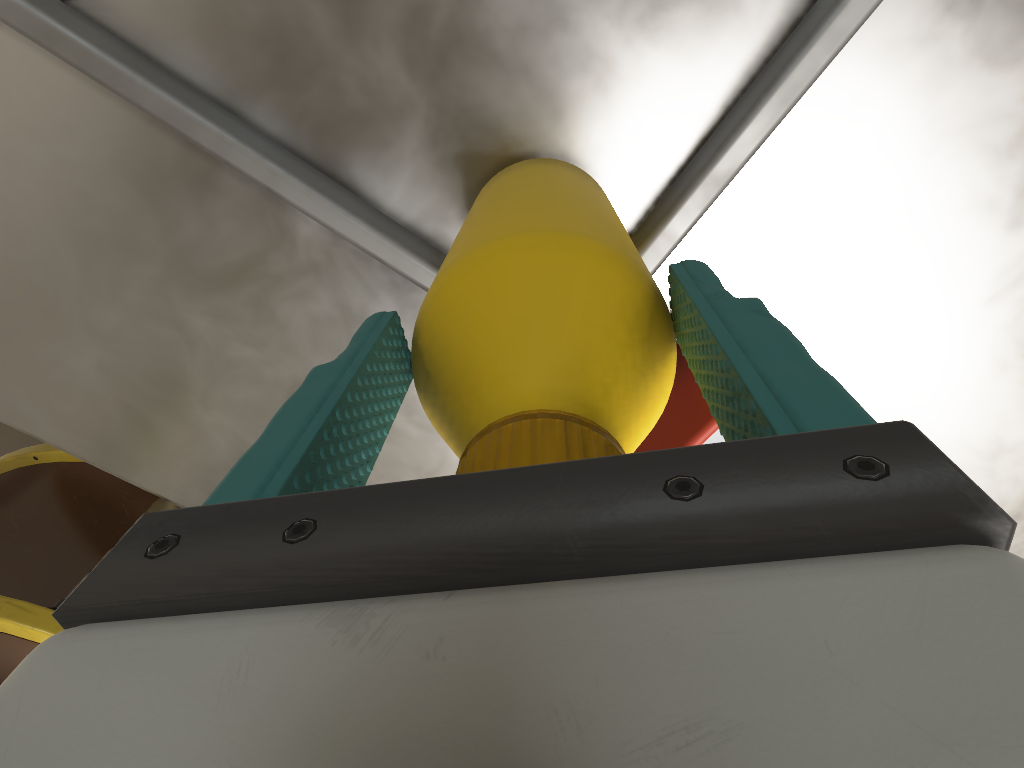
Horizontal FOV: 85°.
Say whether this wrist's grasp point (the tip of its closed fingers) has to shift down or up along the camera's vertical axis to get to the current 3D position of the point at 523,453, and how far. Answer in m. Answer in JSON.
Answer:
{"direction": "down", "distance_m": 0.035}

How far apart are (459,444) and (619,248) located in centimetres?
7.9

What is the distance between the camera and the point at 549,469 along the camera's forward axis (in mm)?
76

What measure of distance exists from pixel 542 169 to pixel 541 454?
208 mm

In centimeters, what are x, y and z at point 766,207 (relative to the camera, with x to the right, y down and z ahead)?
(15.1, -10.5, 33.0)

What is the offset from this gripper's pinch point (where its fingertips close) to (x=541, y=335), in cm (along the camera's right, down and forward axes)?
(0.0, 0.8, -4.1)

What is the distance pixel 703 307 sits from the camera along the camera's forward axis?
0.456 feet

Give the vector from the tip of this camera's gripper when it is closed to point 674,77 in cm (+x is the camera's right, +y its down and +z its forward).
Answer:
(8.1, -14.5, 11.6)

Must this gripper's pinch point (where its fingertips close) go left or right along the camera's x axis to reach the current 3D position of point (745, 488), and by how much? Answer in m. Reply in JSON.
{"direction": "right", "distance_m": 0.020}

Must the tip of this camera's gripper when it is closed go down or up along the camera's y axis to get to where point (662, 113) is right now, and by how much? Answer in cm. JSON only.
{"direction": "up", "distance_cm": 13.0}

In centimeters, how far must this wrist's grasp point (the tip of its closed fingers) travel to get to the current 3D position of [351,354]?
6.1

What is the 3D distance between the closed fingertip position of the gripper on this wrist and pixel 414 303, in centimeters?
20.4

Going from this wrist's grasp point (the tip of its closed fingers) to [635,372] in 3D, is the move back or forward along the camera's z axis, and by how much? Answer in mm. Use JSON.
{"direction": "back", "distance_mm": 34}

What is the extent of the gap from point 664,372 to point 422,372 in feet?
0.242

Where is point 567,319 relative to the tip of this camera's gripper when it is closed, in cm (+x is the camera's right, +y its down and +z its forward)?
(0.7, 0.4, -3.8)

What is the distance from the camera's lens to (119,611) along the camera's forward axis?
6.9 centimetres

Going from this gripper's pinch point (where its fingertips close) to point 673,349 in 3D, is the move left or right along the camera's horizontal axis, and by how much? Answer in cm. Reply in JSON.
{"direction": "right", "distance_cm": 4.3}

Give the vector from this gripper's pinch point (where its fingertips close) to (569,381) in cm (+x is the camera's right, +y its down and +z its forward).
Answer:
(0.7, 2.0, -4.8)

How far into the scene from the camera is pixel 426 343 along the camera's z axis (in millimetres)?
169

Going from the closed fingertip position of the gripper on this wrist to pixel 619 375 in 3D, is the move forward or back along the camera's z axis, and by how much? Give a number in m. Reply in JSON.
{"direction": "back", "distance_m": 0.039}
